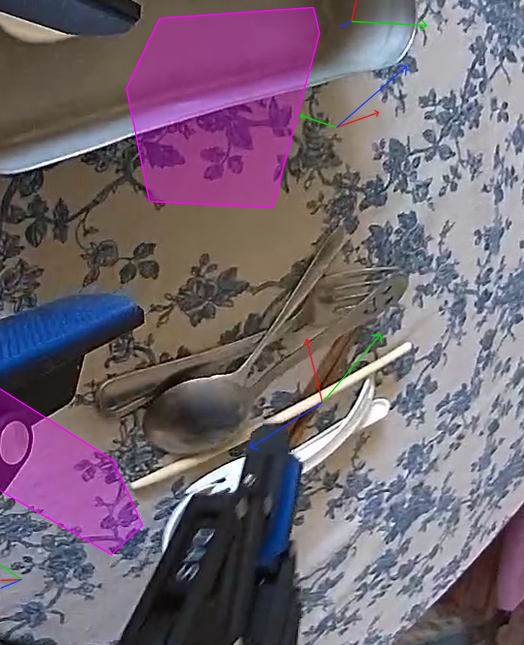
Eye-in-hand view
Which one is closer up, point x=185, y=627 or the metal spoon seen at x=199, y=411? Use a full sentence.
Of the two, point x=185, y=627 and the metal spoon seen at x=199, y=411, the one nearest the camera is point x=185, y=627.
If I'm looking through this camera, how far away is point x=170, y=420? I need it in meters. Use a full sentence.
Seen from the camera, point x=170, y=420 lies at a depth of 0.267 meters.
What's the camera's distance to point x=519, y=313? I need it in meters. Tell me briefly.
The camera sees point x=519, y=313 at a depth of 0.503 meters.
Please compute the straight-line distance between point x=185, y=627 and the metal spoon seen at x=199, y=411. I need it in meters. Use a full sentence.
The segment joining point x=185, y=627 and the metal spoon seen at x=199, y=411 has a length of 0.118 meters.
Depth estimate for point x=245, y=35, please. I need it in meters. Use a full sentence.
The estimated depth of point x=245, y=35 from the camera is 0.241 meters.
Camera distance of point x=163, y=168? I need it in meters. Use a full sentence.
From the look of it, point x=163, y=168 is 0.239 meters from the camera.
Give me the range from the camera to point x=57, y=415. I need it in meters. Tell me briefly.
The scene depth at point x=57, y=415 is 0.241 meters.
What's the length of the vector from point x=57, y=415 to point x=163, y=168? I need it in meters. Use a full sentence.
In the real scene, point x=57, y=415 and point x=163, y=168 are separated by 0.114 meters, point to point.
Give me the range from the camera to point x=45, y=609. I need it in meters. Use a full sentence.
From the viewpoint of this photo, point x=45, y=609 is 0.265 meters away.
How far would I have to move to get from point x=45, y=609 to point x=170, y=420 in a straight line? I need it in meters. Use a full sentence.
The real-world distance between point x=45, y=609 and point x=170, y=420 is approximately 0.125 meters.
